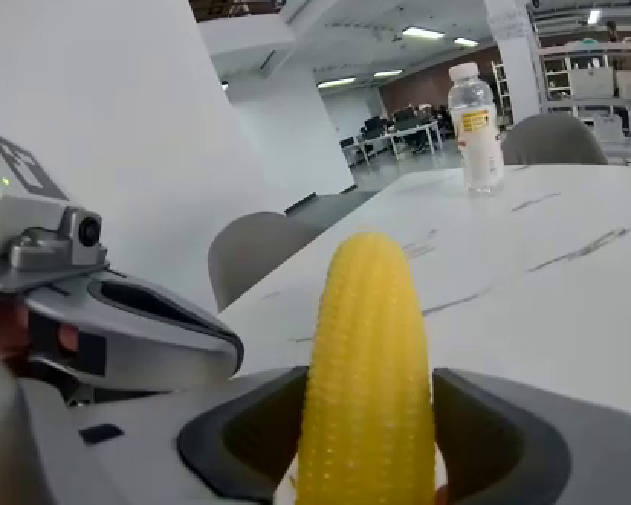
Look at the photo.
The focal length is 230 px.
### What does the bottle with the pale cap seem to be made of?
Clear plastic

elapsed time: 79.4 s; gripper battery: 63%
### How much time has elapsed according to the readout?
The elapsed time is 79.4 seconds.

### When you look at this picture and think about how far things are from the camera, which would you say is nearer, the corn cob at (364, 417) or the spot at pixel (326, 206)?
the corn cob at (364, 417)

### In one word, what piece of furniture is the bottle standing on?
Table

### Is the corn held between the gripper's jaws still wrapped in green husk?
No, it's bare

